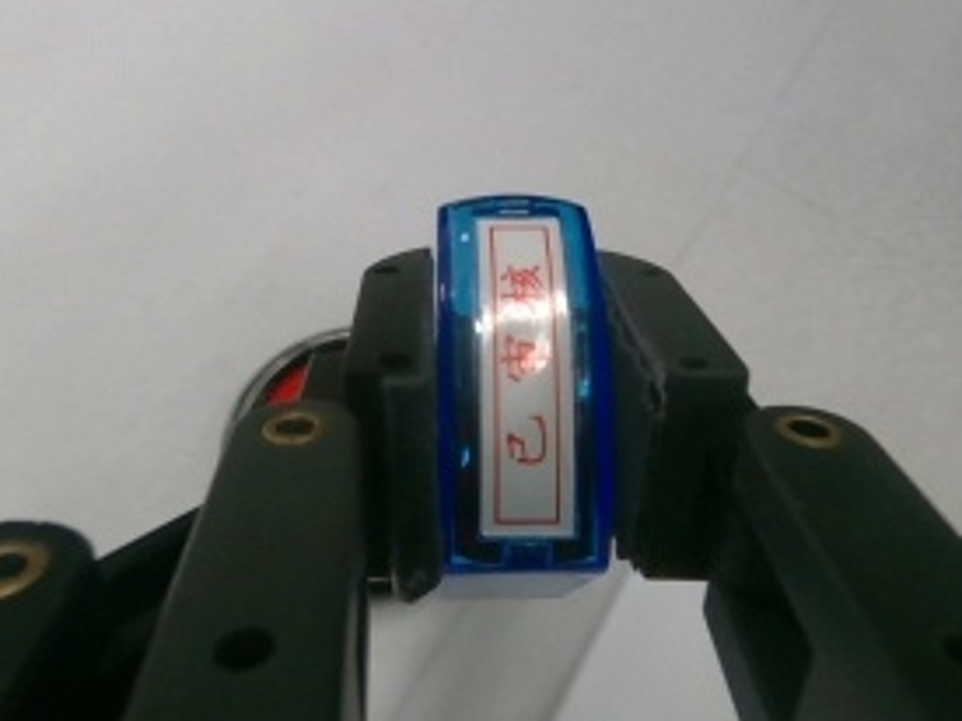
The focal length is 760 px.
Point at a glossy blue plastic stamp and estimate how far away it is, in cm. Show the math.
Position in the image: (522, 309)
Edge pixels: (524, 197), (524, 593)
Apparent span = 593 - 197 = 396 px
Actual span ≈ 5.4 cm
Depth = focal length × actual span / apparent span = 760 × 5.4 / 396 = 10.4 cm
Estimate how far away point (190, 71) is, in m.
0.240
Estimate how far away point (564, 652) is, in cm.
17.6
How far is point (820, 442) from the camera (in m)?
0.077
